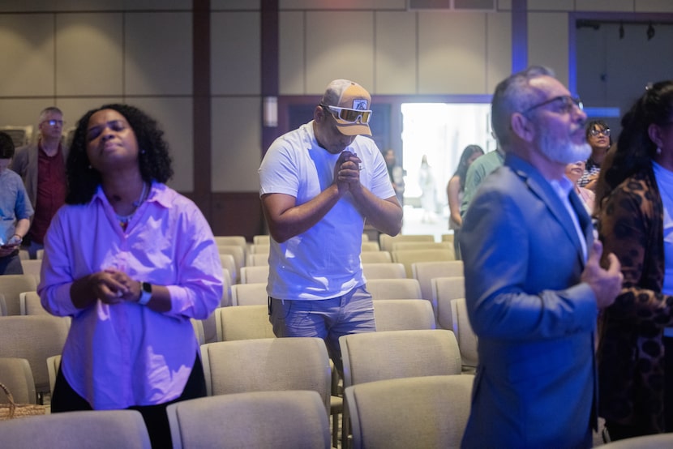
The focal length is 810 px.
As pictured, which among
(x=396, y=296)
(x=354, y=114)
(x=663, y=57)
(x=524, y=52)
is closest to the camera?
(x=354, y=114)

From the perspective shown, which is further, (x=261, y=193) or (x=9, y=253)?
(x=9, y=253)

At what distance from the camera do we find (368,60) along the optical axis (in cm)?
1220

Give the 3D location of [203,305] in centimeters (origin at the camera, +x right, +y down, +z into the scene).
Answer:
(-41, 25, 253)

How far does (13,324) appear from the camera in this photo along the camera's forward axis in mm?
3863

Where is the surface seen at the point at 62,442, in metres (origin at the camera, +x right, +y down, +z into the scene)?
(-0.76, 0.60, 2.25)

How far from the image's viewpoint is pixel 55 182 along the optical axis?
6734mm

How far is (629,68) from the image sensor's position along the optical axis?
631 inches

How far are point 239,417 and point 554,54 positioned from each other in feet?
35.1

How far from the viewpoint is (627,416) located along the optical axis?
2.35m

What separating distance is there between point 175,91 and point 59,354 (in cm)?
896

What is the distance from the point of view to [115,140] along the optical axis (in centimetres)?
249

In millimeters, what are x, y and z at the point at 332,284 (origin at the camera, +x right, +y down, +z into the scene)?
(-15, 245, 3346)

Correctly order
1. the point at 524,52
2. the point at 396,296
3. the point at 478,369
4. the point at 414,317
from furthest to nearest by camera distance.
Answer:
the point at 524,52 → the point at 396,296 → the point at 414,317 → the point at 478,369

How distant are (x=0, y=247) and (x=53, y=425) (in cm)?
368

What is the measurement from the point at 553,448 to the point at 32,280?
414cm

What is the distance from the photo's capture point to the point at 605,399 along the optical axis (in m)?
2.38

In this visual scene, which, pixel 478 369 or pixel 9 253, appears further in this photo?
pixel 9 253

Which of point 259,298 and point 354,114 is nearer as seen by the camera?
point 354,114

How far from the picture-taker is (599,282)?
6.24ft

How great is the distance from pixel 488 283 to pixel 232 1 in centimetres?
1104

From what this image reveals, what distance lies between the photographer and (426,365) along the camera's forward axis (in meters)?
3.38

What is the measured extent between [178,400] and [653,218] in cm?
152
